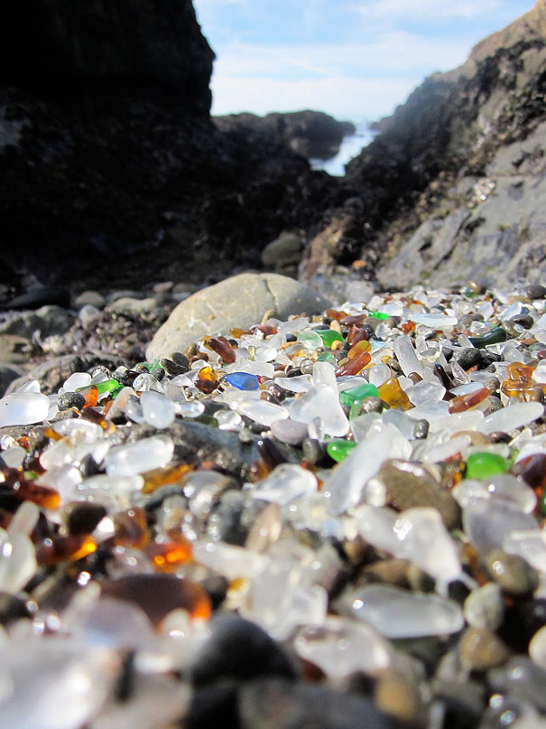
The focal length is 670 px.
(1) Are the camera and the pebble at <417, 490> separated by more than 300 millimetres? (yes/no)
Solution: no
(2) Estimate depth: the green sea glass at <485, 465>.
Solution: It's roughly 178 millimetres from the lens.
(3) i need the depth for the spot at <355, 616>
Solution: Its depth is about 141 millimetres.
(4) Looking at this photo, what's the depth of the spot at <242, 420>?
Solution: It's about 223 millimetres away.
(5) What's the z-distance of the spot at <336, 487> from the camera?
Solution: I'd estimate 173 millimetres.
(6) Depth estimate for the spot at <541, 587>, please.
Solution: Estimated at 145 millimetres.
